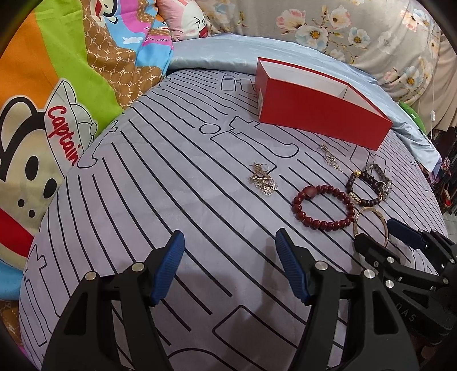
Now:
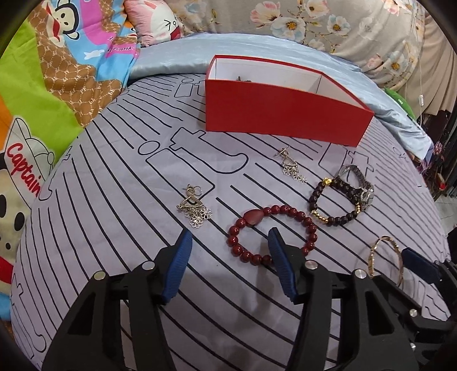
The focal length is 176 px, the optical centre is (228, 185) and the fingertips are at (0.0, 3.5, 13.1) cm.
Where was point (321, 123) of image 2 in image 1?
[351, 127]
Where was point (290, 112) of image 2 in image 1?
[329, 114]
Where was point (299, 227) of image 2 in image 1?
[340, 204]
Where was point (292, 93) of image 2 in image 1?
[330, 99]
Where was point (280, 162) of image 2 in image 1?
[323, 154]
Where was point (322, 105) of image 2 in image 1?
[352, 111]
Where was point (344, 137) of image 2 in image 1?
[367, 141]
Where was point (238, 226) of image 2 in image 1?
[300, 197]
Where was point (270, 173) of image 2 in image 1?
[316, 162]
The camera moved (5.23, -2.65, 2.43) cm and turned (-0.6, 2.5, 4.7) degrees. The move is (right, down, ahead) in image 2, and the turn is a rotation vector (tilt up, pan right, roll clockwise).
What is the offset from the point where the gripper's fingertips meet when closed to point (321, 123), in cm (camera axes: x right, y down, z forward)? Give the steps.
Match in image 1: (351, 127)
Lens distortion: too large to triangulate
Estimated depth ≈ 18.8 cm
Right of the camera ≈ 11.6 cm
Down from the camera ≈ -7.8 cm
From the fingertips = (right, down, depth) − fingertips = (11.6, -7.8, 18.8) − (0.0, 3.5, 13.1) = (11.6, -11.3, 5.7) cm
Would the fingertips close on that exact spot? no
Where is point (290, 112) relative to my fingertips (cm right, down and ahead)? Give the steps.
Match in image 1: (329, 114)
Lens distortion: too large to triangulate
Estimated depth ≈ 17.9 cm
Right of the camera ≈ 7.0 cm
Down from the camera ≈ -8.4 cm
From the fingertips = (right, down, depth) − fingertips = (7.0, -8.4, 17.9) − (0.0, 3.5, 13.1) = (7.0, -11.9, 4.8) cm
Would the fingertips close on that exact spot? no
